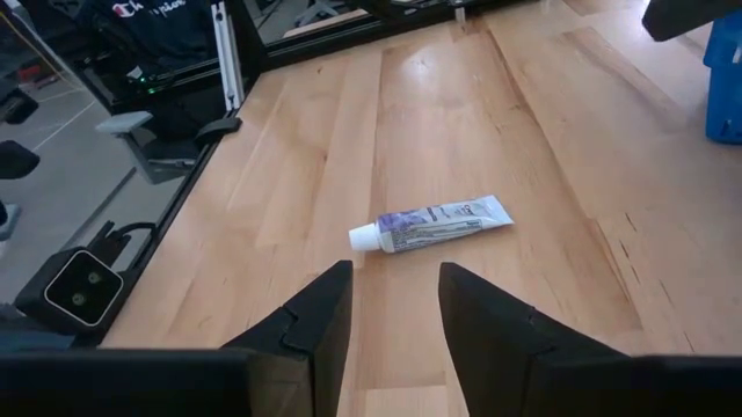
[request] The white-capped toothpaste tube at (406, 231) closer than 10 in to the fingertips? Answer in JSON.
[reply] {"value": true}
